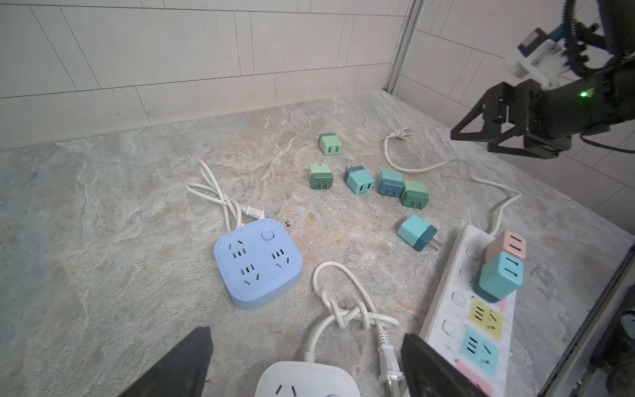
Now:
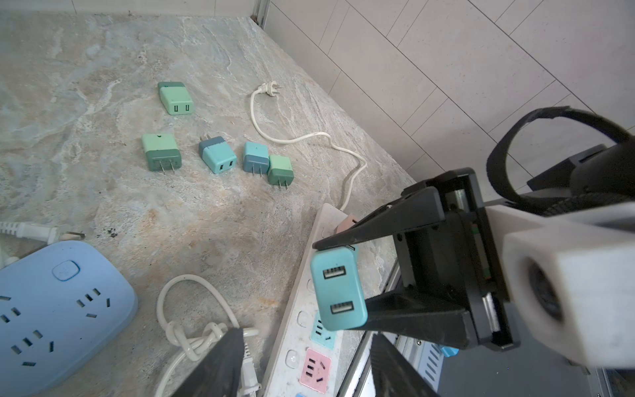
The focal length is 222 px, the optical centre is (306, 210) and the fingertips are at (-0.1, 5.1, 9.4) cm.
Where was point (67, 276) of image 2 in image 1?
[268, 238]
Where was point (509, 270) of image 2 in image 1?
out of view
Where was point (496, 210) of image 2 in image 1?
out of view
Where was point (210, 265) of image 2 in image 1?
[351, 260]
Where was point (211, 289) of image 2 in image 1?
[353, 278]
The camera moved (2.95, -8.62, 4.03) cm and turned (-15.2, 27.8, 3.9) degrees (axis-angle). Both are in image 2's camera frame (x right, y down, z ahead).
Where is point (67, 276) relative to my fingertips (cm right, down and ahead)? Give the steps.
In image 1: (268, 238)
Lens distortion: small
With the camera's turn undone = (268, 238) rotated by (15.2, -27.8, -3.9) degrees = (135, 185)
Shift in y = 185 − 276 = -91 px
Pixels from centre = 185 − 210 = -25 px
Depth = (focal length × move down − pixels from centre × move ahead) ÷ shift = (222 × (-8.62) − (-25) × 4.03) ÷ (-91) = (-1913.64 − (-100.75)) ÷ (-91) = -1812.89 ÷ (-91) = 19.9 cm
Right of the camera ≈ -21.5 cm
Down from the camera ≈ 5.4 cm
From the fingertips = (right, down, depth) − fingertips = (-21.5, 5.4, 19.9) − (-0.1, 5.1, 9.4) = (-21.4, 0.3, 10.5) cm
Would closing now pinch that exact spot? no
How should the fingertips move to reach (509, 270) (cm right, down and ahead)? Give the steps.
In image 1: out of view, so can't triangulate
Depth by eye ≈ 9.7 cm
Right of the camera ≈ 8.9 cm
Down from the camera ≈ 2.4 cm
From the fingertips = (right, down, depth) − fingertips = (8.9, 2.4, 9.7) − (-0.1, 5.1, 9.4) = (9.0, -2.7, 0.3) cm
Would closing now pinch that exact spot? no
